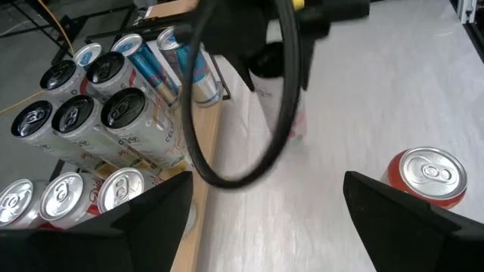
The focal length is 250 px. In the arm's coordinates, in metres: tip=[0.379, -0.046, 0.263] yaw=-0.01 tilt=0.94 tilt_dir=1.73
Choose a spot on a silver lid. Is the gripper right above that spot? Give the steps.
Silver lid: at (432, 171)
Spot straight below the gripper: (298, 257)
Gap right in the image ≈ 0.139 m
Gap up in the image ≈ 0.055 m
Image right, in the arm's axes = (cos(yaw), sin(yaw)) = (cos(-0.01), sin(-0.01)) = (1.000, -0.010)
Image up, in the arm's axes = (-sin(yaw), cos(yaw)) = (0.010, 1.000)
Move = gap right × image right + gap up × image up = 0.139 × (1.000, -0.010) + 0.055 × (0.010, 1.000) = (0.140, 0.054) m
Target = tip + move = (0.379, -0.046) + (0.140, 0.054) = (0.519, 0.008) m
Distance to move = √(0.140² + 0.054²) = 0.150 m
Lined up (within 0.02 m)? 0.150 ≥ 0.02, so no
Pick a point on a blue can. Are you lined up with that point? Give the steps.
Blue can: at (130, 45)
Spot straight below the gripper: (298, 257)
Gap right in the image ≈ -0.201 m
Gap up in the image ≈ 0.263 m
Image right, in the arm's axes = (cos(yaw), sin(yaw)) = (cos(-0.01), sin(-0.01)) = (1.000, -0.010)
Image up, in the arm's axes = (-sin(yaw), cos(yaw)) = (0.010, 1.000)
Move = gap right × image right + gap up × image up = -0.201 × (1.000, -0.010) + 0.263 × (0.010, 1.000) = (-0.198, 0.265) m
Target = tip + move = (0.379, -0.046) + (-0.198, 0.265) = (0.181, 0.219) m
Distance to move = √((-0.198)² + 0.265²) = 0.331 m
Lined up (within 0.02 m)? 0.331 ≥ 0.02, so no
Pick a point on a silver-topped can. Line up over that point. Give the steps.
Silver-topped can: at (69, 196)
Spot straight below the gripper: (298, 257)
Gap right in the image ≈ -0.232 m
Gap up in the image ≈ 0.047 m
Image right, in the arm's axes = (cos(yaw), sin(yaw)) = (cos(-0.01), sin(-0.01)) = (1.000, -0.010)
Image up, in the arm's axes = (-sin(yaw), cos(yaw)) = (0.010, 1.000)
Move = gap right × image right + gap up × image up = -0.232 × (1.000, -0.010) + 0.047 × (0.010, 1.000) = (-0.232, 0.049) m
Target = tip + move = (0.379, -0.046) + (-0.232, 0.049) = (0.147, 0.003) m
Distance to move = √((-0.232)² + 0.049²) = 0.237 m
Lined up already (within 0.02 m)? 0.237 ≥ 0.02, so no
